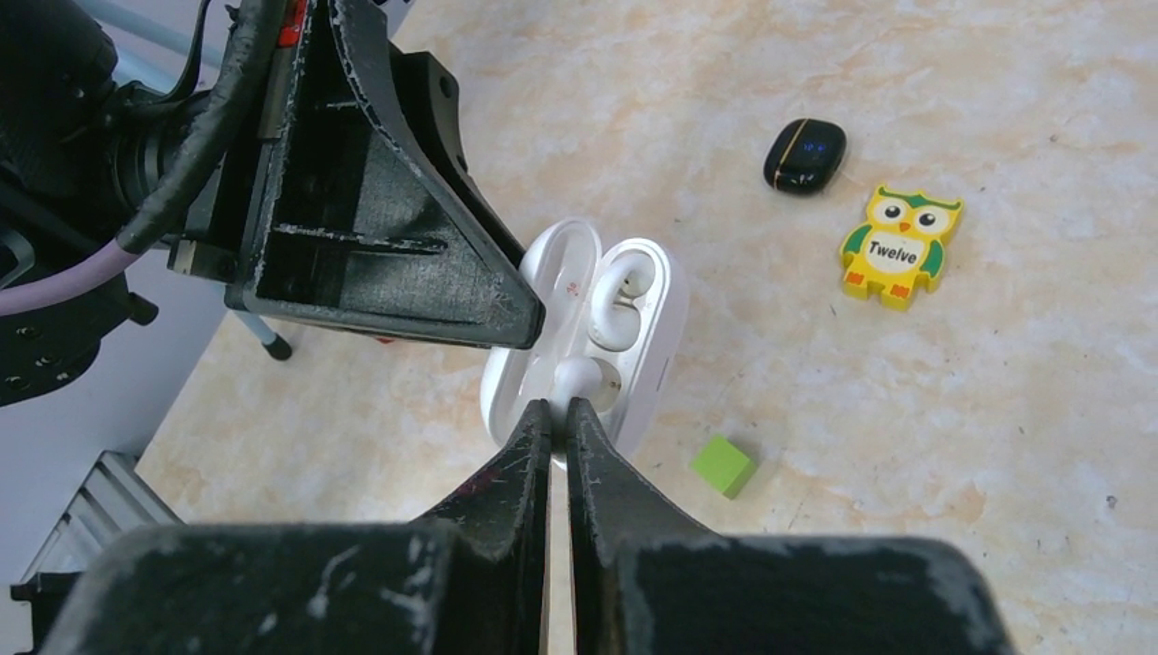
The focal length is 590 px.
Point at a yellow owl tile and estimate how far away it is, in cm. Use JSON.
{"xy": [895, 246], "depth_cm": 34.0}
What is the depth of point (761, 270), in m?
0.39
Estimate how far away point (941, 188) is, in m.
0.36
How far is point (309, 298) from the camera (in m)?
0.17
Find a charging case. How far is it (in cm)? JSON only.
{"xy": [564, 262], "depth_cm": 15.8}
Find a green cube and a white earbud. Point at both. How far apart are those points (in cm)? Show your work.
Green cube: pixel (725, 467), depth ~ 32.8 cm
White earbud: pixel (628, 276), depth ~ 15.7 cm
Gap in the image plane ~ 11.3 cm
Depth gap = 32.8 - 15.7 = 17.1 cm
Distance = sqrt(gap in the image plane**2 + depth gap**2) = sqrt(11.3**2 + 17.1**2) = 20.5 cm
